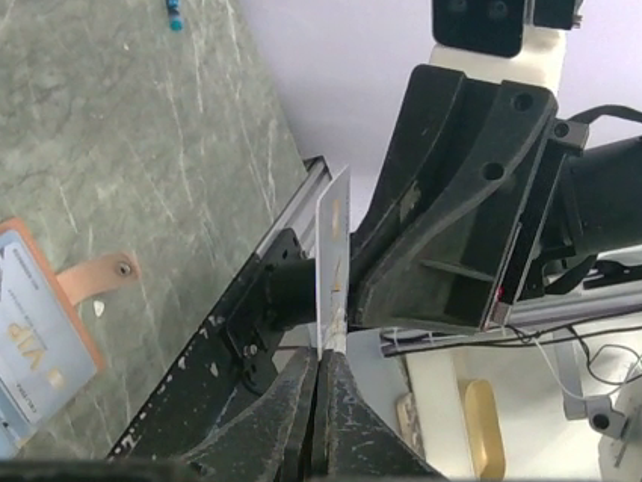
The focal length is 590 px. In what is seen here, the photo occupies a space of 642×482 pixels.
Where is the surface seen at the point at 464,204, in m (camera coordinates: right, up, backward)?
(0.051, 0.013, -0.209)

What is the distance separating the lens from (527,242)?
0.245m

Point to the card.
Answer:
(334, 257)

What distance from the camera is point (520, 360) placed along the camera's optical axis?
0.993 m

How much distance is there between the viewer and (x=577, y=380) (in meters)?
0.849

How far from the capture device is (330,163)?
0.834 metres

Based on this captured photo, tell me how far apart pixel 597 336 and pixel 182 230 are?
0.652m

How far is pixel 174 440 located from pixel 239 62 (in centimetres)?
41.6

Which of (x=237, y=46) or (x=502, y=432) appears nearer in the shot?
(x=237, y=46)

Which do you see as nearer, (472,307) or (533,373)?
(472,307)

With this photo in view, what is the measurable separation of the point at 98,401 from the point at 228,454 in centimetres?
32.2

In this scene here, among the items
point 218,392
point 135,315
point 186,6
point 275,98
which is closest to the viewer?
point 135,315

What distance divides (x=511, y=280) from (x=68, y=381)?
0.249 m

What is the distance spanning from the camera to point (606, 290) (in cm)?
80.4

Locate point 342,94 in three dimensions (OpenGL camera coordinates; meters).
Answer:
(0.028, 0.189, -0.785)

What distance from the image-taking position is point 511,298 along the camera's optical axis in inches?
9.69

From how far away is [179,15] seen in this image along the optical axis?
0.558 meters

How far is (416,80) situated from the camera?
24.7cm
